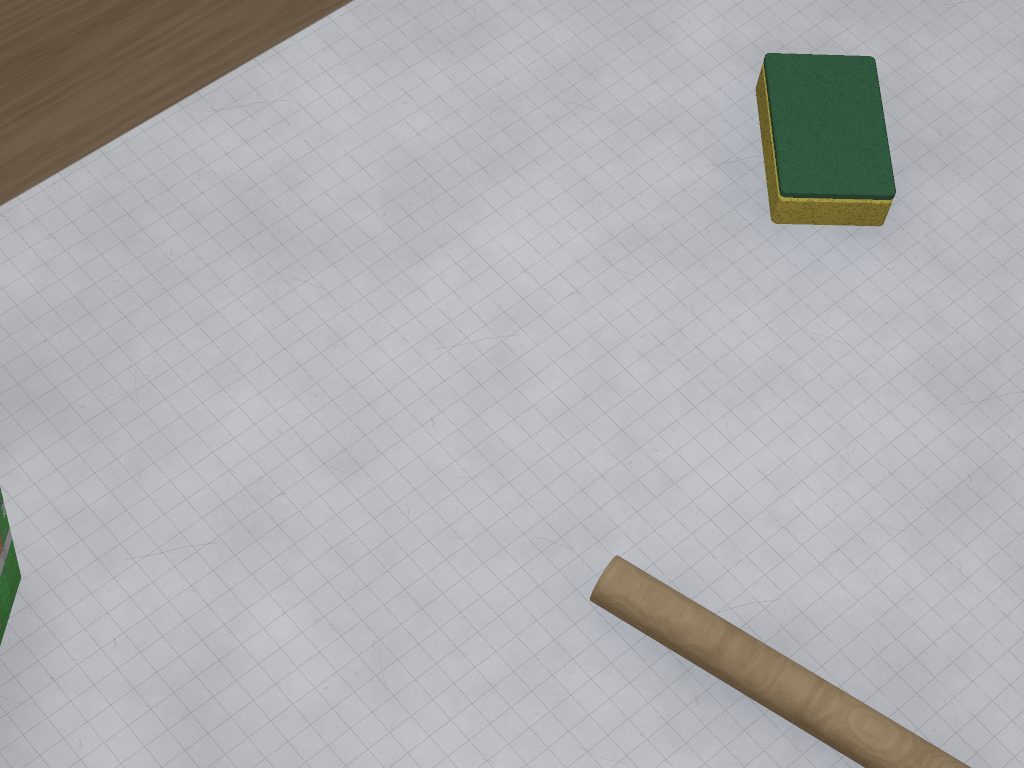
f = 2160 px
> Estimate depth: the sponge at column 824, row 140. I need it in cm. A rough figure will do. Reply in plain English.
Maybe 115 cm.
> Work out how far the spot at pixel column 86, row 22 is from the camera's viewpoint. I need it in cm. A rough figure will do. Reply in plain English.
Maybe 210 cm.
> Give me the range from the camera to the spot at pixel column 784, row 92. I need it in cm. A rough figure will do. Reply in plain English.
That's 116 cm.
> How long would a straight line from the spot at pixel column 784, row 92 to the sponge at column 824, row 140 be, in cm? A rough figure will do. Reply in plain English.
approx 4 cm
> If I'm looking through this camera, how far away is the spot at pixel column 486, row 384, in cm? A rough figure will do. Reply in plain English.
That's 108 cm.
> What is the depth value of the spot at pixel column 467, row 417, in cm? A rough figure will do. Reply in plain English.
The depth is 107 cm.
> Compute the depth of the spot at pixel column 559, row 193 in camera coordinates. I need it in cm. A rough figure will do. Reply in plain English.
It's about 115 cm away.
